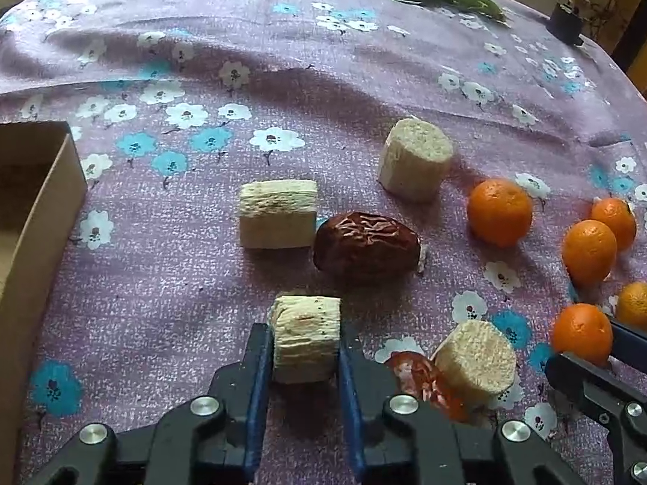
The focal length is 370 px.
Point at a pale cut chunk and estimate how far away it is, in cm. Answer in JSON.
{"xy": [305, 341], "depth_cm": 10.8}
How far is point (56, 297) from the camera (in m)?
0.131
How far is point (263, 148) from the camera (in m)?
0.186
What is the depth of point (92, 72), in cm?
21.6
